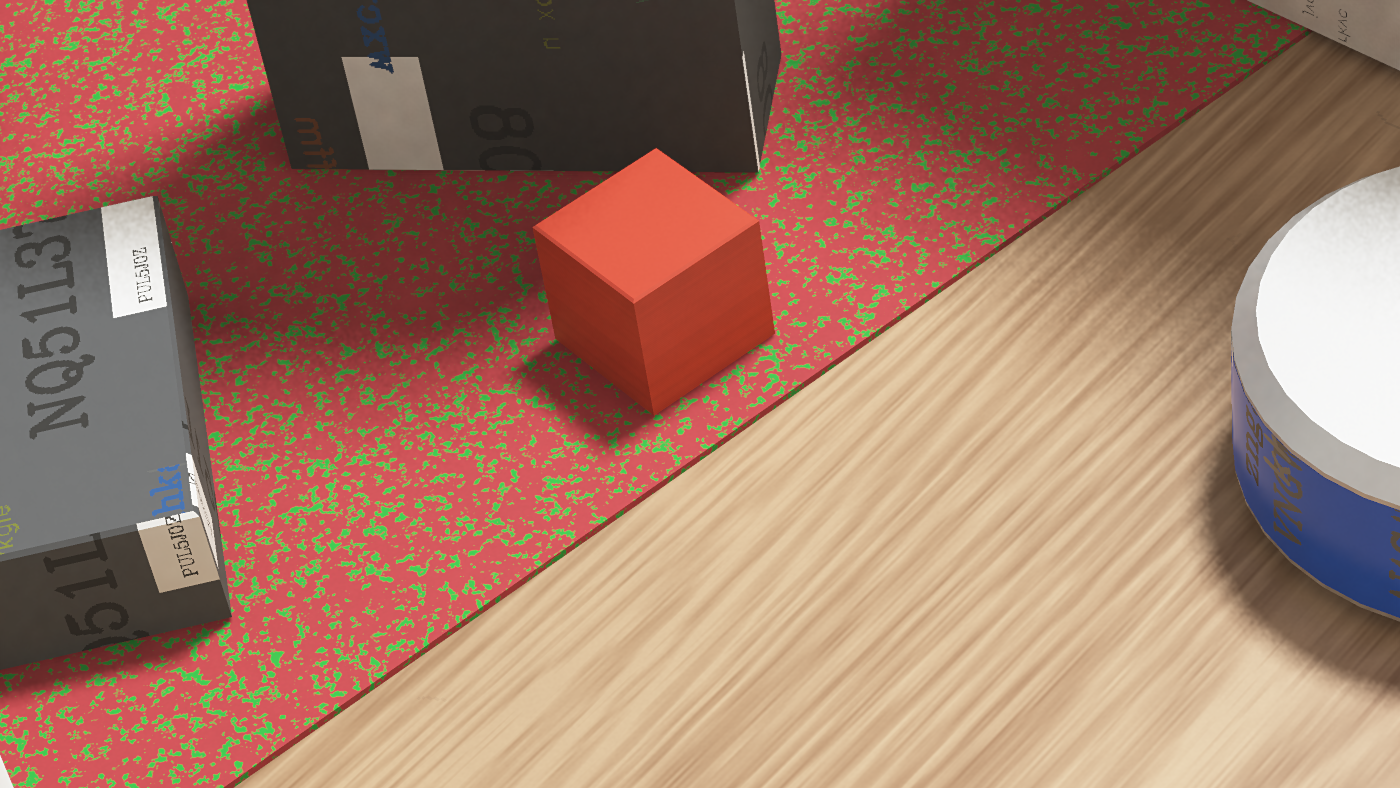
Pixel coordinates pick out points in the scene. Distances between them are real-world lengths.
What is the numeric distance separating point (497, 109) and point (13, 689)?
146 mm

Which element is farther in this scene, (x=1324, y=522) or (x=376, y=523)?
(x=376, y=523)

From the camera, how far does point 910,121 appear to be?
656 millimetres

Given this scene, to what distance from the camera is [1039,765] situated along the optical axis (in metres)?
0.545

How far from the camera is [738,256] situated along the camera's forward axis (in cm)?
60.1

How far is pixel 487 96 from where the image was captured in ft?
2.120

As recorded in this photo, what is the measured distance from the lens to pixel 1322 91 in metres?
0.651

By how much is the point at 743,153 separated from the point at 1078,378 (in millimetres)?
84

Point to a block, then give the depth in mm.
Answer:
(655, 280), 591 mm

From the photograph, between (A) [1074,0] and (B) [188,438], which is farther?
(A) [1074,0]

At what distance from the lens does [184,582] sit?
57.7 cm

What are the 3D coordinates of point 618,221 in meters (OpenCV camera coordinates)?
(-0.014, -0.030, 0.603)

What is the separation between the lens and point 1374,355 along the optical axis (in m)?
0.551

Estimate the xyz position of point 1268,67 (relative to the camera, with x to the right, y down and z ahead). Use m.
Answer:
(0.109, -0.062, 0.658)

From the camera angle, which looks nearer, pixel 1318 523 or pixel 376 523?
pixel 1318 523

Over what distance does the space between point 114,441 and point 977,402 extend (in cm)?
15.0

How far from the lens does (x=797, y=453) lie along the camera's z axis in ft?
1.969

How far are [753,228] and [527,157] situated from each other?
7.2 cm
